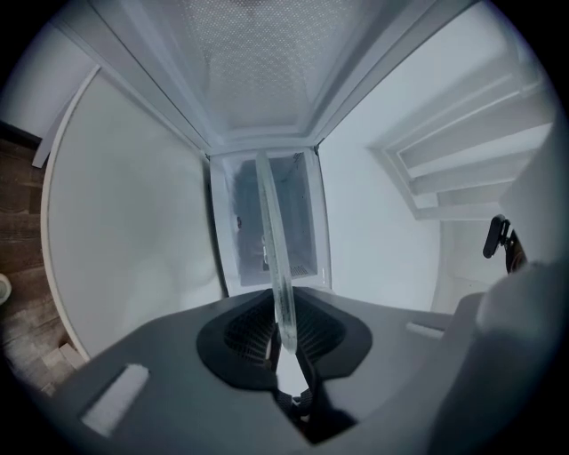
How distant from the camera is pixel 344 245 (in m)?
0.62

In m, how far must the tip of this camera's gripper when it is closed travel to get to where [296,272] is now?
0.19

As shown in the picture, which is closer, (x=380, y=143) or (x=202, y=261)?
(x=202, y=261)

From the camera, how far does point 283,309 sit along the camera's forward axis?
0.10 m

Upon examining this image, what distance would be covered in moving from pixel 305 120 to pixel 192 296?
318mm

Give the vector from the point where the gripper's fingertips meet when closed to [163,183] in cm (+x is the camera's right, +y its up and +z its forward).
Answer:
(-16.1, 10.6, 2.2)

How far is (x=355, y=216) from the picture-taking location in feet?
2.06

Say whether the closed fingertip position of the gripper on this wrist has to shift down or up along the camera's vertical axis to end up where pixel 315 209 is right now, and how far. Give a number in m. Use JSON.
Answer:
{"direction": "up", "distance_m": 0.085}

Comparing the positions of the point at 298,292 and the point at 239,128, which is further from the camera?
the point at 239,128

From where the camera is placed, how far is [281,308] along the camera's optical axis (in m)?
0.10

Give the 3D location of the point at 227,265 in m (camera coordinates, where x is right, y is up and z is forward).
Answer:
(-0.114, -0.083, 0.254)

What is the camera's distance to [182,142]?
165 millimetres

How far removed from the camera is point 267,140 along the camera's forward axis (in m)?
0.22

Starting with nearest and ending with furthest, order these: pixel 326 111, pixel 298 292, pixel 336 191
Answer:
1. pixel 298 292
2. pixel 326 111
3. pixel 336 191

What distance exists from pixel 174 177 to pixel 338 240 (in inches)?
25.36

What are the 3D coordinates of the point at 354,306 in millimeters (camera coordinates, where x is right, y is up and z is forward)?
(43, -50, 68)

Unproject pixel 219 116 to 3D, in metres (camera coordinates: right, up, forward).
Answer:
(-0.090, 0.152, 0.146)

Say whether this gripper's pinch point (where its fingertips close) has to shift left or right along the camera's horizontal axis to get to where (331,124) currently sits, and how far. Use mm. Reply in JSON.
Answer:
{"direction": "right", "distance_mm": 67}

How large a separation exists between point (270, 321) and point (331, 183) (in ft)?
2.06

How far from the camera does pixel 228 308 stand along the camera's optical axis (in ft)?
0.24

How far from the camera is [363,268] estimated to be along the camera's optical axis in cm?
64.4

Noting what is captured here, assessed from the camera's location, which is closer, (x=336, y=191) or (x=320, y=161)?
(x=320, y=161)

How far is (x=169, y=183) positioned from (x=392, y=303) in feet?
4.01

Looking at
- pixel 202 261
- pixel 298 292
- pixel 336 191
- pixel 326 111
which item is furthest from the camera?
pixel 336 191

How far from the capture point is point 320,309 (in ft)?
0.23

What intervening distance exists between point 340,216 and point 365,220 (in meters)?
0.16

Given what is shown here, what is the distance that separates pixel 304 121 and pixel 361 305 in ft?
0.77
